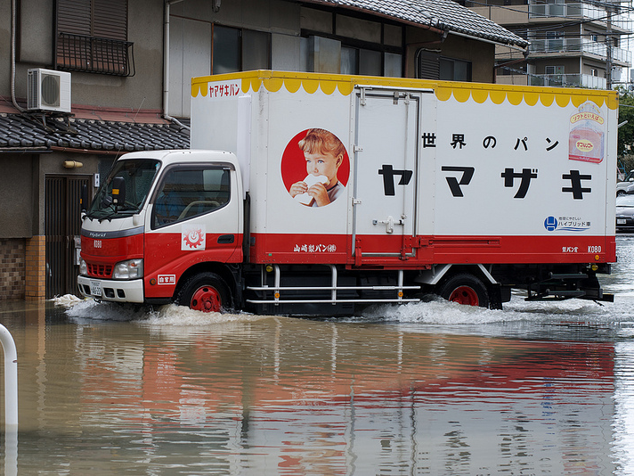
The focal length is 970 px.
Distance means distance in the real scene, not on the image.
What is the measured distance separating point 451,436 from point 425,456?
63cm

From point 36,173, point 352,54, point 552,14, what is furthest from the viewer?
point 552,14

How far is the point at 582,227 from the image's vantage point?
1496 centimetres

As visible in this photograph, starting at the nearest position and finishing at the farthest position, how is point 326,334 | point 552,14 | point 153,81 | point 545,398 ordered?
point 545,398 → point 326,334 → point 153,81 → point 552,14

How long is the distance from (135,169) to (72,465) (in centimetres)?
739

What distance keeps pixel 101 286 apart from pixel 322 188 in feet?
10.8

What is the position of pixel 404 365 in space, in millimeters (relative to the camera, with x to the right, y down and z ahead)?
(924, 1347, 10191)

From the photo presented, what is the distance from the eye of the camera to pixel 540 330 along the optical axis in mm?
13471

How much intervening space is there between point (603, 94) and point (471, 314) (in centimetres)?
406

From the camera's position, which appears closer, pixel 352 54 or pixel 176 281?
pixel 176 281

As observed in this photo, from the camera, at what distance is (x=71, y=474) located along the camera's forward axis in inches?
239

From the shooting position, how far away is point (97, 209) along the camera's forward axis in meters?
13.3

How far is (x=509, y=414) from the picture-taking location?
7907 millimetres

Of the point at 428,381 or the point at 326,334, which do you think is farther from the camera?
the point at 326,334

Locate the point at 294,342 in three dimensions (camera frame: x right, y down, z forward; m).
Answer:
(-0.27, 1.26, 11.69)

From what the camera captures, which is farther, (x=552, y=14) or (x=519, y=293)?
(x=552, y=14)

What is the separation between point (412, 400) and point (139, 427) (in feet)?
8.03

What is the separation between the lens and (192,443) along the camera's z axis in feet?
22.4

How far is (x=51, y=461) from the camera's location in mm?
6354

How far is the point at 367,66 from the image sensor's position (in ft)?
80.1

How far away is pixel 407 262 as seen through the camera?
14.0 metres

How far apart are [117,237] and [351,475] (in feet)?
23.8

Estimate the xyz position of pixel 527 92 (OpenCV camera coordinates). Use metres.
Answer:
(3.16, -2.18, 14.47)
